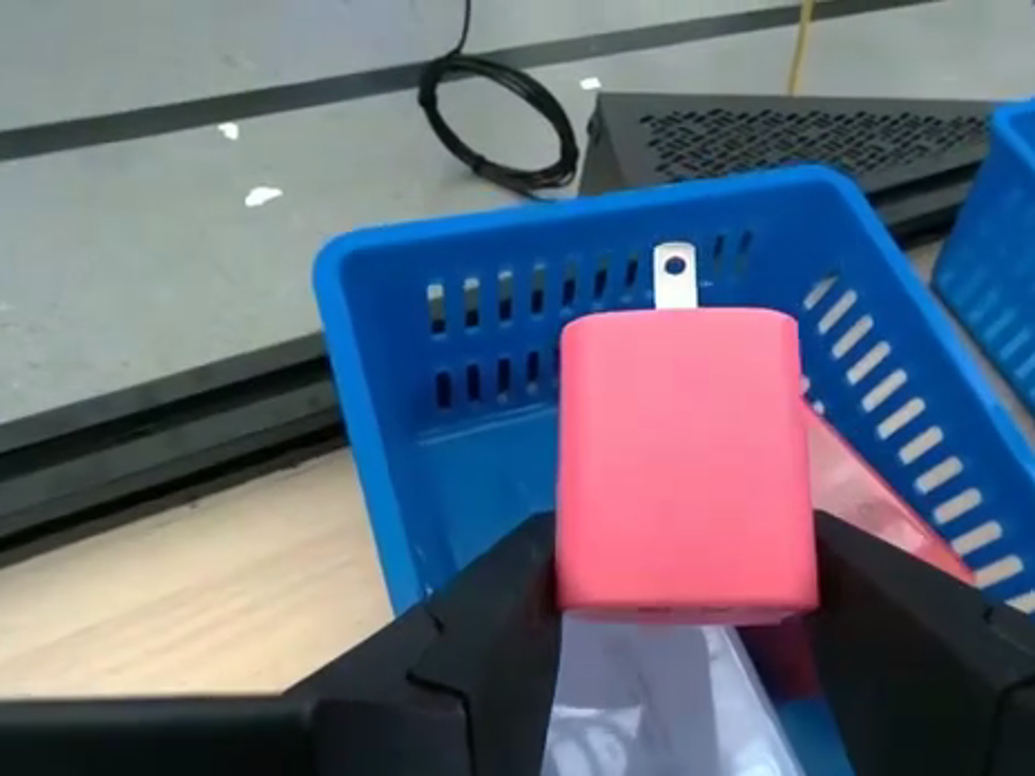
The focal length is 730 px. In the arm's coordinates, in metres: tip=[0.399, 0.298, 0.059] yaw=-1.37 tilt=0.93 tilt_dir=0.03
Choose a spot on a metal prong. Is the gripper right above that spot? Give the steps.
Metal prong: pixel (674, 286)
Spot straight below the gripper: (675, 535)
Gap right in the picture ≈ 0.002 m
Gap up in the picture ≈ 0.050 m
Picture right, in the arm's axes = (cos(yaw), sin(yaw)) = (cos(-1.37), sin(-1.37)) = (0.199, -0.980)
Picture up, in the arm's axes = (-sin(yaw), cos(yaw)) = (0.980, 0.199)
Move = gap right × picture right + gap up × picture up = 0.002 × (0.199, -0.980) + 0.050 × (0.980, 0.199) = (0.049, 0.008) m
Goal = tip + move = (0.399, 0.298) + (0.049, 0.008) = (0.448, 0.306) m
Length of the move = √(0.049² + 0.008²) = 0.050 m
Lined up (within 0.02 m)? 0.050 ≥ 0.02, so no
